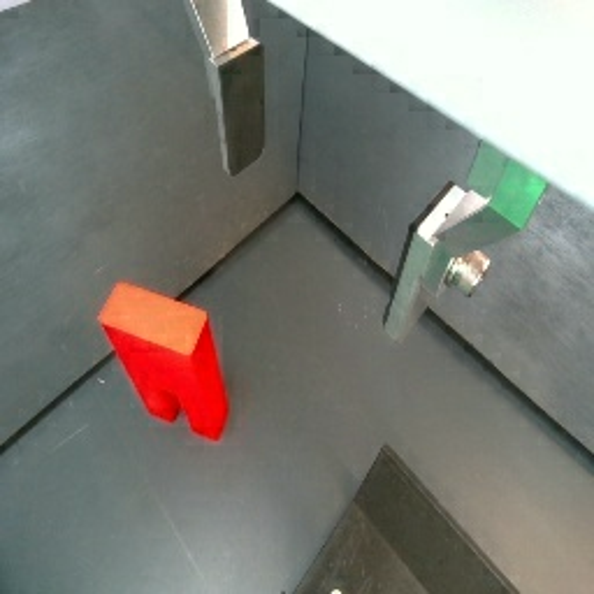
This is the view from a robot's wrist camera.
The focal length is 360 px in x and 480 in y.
does the surface at <530, 161> sit further than 0.083 meters away from the lens
Return a boolean.
False

does the surface at <223, 365> sit further than 0.52 meters away from the lens
Return a boolean.
False

does the surface at <17, 386> sit further than 0.7 meters away from the lens
Return a boolean.
False

